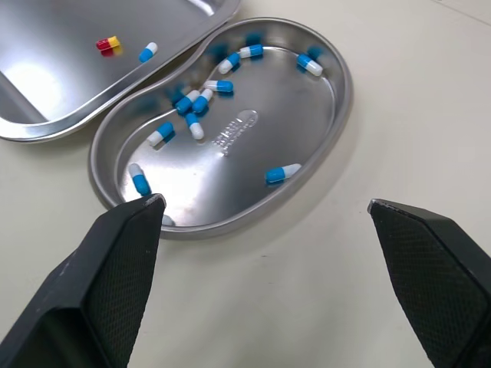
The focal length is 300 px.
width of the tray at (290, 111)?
~152 mm
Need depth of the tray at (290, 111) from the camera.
~208 mm
